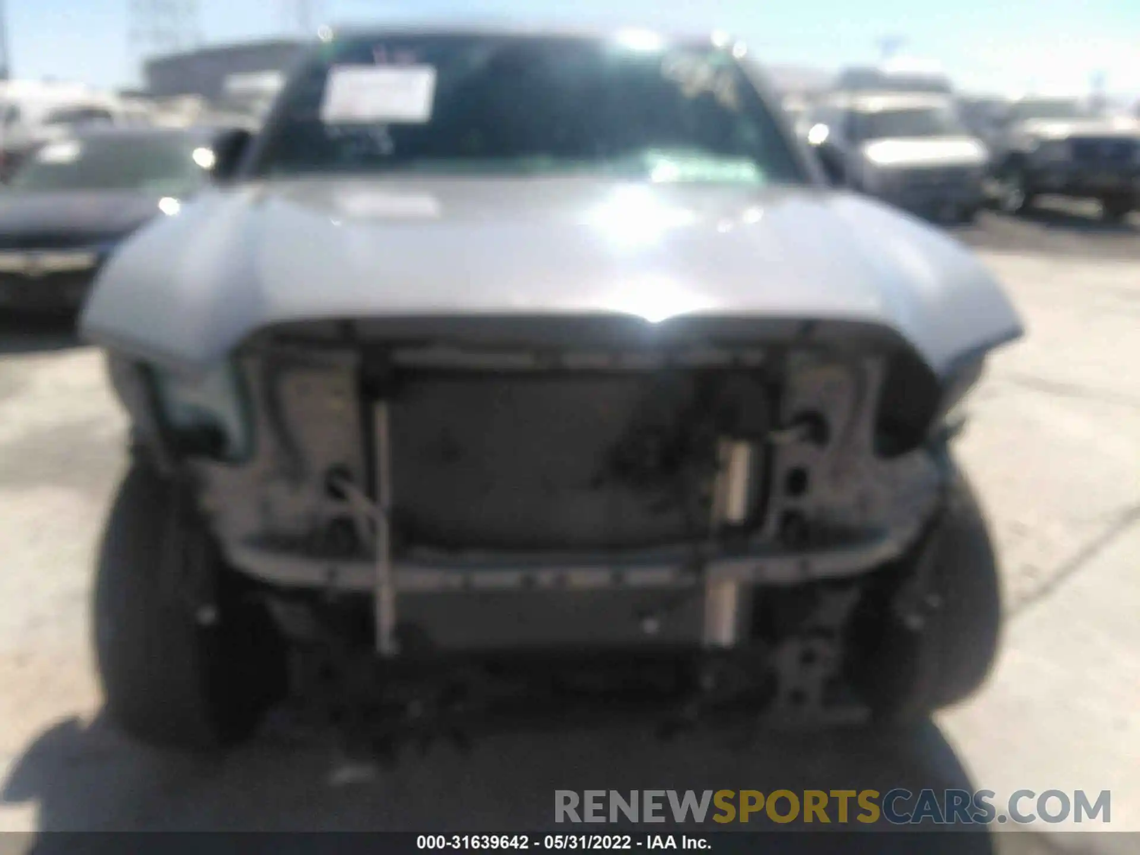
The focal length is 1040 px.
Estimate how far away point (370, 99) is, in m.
2.969
